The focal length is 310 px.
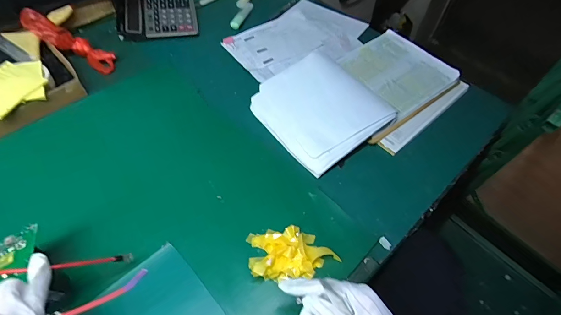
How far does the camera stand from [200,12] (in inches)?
33.12

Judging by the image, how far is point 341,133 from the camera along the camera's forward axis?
56.6 cm

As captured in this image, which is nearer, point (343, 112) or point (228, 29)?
point (343, 112)

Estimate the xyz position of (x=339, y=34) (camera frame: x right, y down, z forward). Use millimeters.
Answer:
(152, -316, 800)

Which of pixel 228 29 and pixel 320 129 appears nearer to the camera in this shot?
pixel 320 129

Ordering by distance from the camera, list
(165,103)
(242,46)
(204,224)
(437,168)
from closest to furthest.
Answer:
1. (204,224)
2. (437,168)
3. (165,103)
4. (242,46)

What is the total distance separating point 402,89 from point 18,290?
696mm

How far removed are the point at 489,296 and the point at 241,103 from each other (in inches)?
35.95

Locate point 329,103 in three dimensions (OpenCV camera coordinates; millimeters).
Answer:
(92, -101, 579)

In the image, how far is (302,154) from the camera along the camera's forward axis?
1.869 ft

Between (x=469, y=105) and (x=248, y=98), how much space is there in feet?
1.614

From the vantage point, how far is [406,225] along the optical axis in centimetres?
52.0

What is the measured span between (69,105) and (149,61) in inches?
7.79

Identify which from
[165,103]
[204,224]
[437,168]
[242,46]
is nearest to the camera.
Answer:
[204,224]

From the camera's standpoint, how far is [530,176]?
68.6cm

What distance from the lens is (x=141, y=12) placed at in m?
0.788

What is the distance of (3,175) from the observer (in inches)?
21.82

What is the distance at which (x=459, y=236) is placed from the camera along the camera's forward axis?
1036 millimetres

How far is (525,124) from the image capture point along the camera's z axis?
65.0 cm

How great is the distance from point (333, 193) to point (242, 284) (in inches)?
8.23

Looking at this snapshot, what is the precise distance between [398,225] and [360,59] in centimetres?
40.8

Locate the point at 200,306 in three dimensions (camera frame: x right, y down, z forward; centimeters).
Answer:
(-11.2, 21.0, 43.8)

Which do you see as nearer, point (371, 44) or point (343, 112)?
point (343, 112)
